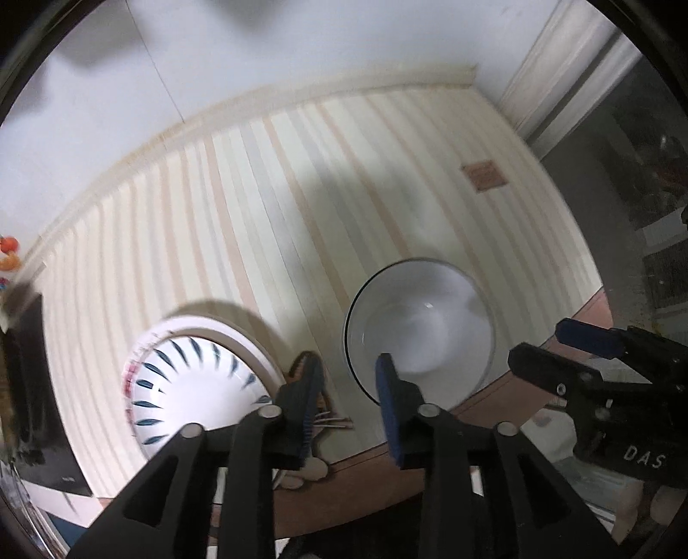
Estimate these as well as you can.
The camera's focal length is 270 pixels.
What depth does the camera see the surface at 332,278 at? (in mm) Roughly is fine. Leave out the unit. 276
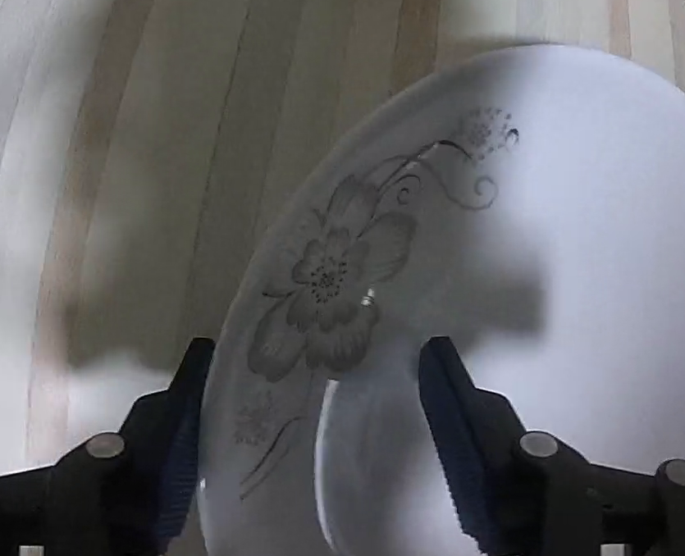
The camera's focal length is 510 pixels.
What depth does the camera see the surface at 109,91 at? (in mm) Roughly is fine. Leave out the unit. 123
